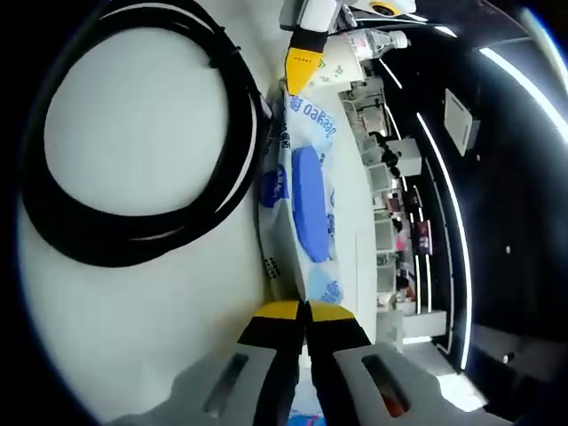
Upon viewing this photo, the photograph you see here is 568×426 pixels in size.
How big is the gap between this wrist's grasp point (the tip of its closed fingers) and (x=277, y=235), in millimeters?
52

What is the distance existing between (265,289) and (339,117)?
0.574 meters

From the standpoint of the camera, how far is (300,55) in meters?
0.110

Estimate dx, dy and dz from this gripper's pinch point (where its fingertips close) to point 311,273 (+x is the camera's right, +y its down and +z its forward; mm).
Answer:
(-2, -10, 17)

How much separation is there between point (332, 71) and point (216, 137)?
6.80 inches

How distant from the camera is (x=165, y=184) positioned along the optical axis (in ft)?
0.214

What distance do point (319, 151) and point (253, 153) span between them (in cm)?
10.9

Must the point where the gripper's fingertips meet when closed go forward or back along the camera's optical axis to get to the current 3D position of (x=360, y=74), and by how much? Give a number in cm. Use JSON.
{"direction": "forward", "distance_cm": 4.5}

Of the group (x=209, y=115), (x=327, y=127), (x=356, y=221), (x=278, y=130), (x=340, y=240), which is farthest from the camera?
(x=356, y=221)

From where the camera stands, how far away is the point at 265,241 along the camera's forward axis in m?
0.116

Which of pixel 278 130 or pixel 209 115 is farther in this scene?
pixel 278 130

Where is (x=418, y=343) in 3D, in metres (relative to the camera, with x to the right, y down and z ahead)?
(3.333, 3.523, 3.546)

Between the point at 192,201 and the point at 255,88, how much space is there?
0.302ft

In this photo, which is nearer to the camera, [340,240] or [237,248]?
[237,248]

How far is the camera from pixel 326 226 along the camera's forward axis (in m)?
0.184

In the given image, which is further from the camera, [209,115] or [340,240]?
[340,240]

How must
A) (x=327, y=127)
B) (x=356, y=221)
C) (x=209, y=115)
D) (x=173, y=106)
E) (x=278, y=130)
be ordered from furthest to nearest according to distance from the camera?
(x=356, y=221), (x=327, y=127), (x=278, y=130), (x=209, y=115), (x=173, y=106)

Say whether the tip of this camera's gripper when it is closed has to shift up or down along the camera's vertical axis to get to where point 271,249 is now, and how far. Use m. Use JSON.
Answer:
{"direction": "up", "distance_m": 0.035}

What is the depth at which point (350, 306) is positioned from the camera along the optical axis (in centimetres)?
34.0

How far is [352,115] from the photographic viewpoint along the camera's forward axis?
3645 mm

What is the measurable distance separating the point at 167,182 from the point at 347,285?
34.0 centimetres

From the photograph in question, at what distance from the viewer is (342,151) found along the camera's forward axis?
459 mm

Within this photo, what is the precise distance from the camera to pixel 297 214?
135 millimetres

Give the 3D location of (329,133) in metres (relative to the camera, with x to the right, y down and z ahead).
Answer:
(0.036, -0.097, 0.202)

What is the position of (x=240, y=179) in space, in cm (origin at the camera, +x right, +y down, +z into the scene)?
(-3.3, -2.1, 10.0)

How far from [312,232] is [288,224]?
4.4 cm

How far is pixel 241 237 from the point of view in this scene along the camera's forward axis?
0.108 meters
